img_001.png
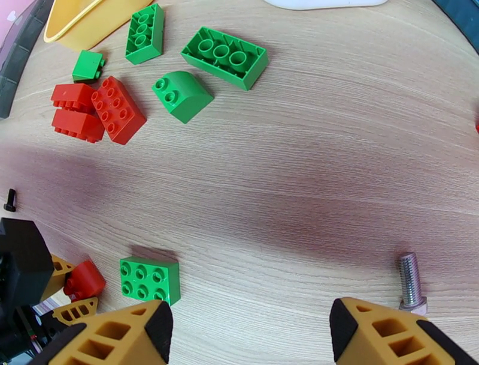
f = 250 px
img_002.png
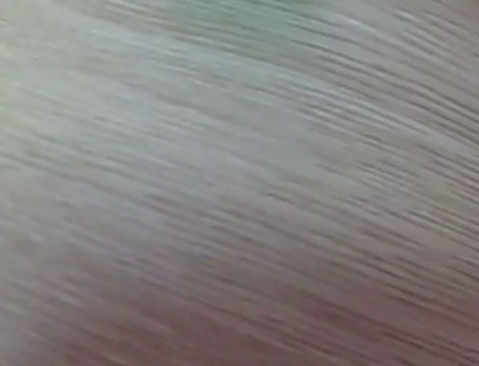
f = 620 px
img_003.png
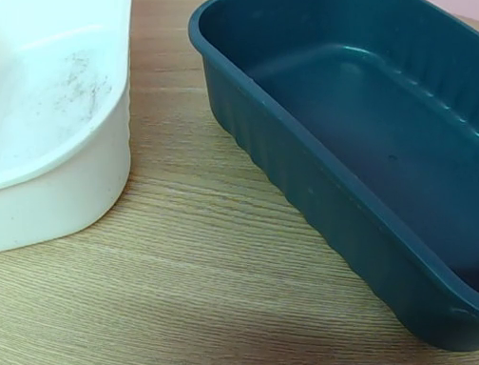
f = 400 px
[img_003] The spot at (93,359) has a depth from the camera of 15.4 cm.
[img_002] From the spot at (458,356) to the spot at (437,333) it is 0.6 cm.
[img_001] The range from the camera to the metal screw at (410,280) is 14.0 cm.
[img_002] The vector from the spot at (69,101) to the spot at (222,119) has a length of 2.8 cm.
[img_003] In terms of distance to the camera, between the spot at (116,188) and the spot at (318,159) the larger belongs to the spot at (116,188).
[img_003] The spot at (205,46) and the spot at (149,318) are 12.6 cm apart.
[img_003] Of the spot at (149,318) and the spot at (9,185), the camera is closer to the spot at (9,185).
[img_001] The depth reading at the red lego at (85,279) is 19.0 cm.
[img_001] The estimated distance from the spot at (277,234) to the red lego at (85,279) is 18.5 cm.
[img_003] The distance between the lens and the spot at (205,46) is 18.2 cm.
